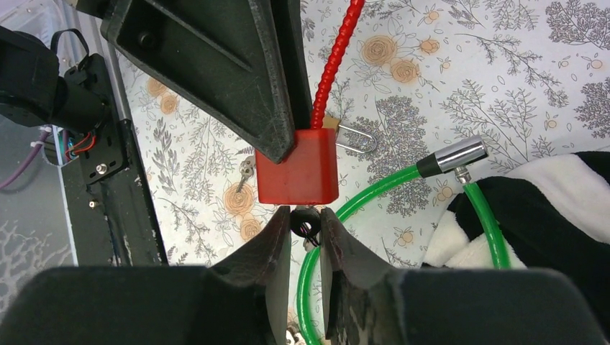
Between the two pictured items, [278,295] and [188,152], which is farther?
[188,152]

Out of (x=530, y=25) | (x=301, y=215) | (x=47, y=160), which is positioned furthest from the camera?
(x=47, y=160)

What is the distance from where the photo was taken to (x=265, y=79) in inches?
4.61

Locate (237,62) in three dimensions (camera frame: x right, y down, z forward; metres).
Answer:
(-0.027, -0.044, 0.118)

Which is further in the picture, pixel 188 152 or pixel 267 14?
pixel 188 152

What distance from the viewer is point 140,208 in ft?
1.314

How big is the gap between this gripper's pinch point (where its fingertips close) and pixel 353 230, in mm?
188

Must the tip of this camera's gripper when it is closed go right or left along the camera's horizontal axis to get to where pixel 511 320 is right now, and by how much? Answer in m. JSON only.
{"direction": "right", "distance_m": 0.021}

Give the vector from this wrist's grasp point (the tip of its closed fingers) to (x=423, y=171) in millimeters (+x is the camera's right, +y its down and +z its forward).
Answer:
(106, -23, 134)

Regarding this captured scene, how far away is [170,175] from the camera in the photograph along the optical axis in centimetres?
40.0

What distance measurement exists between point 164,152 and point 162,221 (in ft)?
0.295

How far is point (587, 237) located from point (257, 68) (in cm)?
26.2

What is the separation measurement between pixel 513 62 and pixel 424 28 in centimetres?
10.0

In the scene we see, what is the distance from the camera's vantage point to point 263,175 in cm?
13.0

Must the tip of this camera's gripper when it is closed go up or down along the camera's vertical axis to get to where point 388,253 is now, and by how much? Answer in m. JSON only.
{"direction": "down", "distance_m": 0.060}

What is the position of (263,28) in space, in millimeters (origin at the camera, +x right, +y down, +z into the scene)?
(-16, -53, 111)

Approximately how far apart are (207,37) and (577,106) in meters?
0.346

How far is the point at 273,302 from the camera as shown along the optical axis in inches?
2.69

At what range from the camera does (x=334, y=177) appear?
0.424 feet

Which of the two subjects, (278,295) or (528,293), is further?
(278,295)

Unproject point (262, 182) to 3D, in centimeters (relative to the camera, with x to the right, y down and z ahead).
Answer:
(-1.9, 0.3, 13.1)

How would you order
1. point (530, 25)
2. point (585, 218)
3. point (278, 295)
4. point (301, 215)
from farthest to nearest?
point (530, 25)
point (585, 218)
point (301, 215)
point (278, 295)

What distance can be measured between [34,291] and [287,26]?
13.2cm

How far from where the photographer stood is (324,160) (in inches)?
4.86

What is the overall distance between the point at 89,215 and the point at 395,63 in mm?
439

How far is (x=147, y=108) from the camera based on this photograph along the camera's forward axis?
432 millimetres

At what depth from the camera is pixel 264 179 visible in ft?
0.426
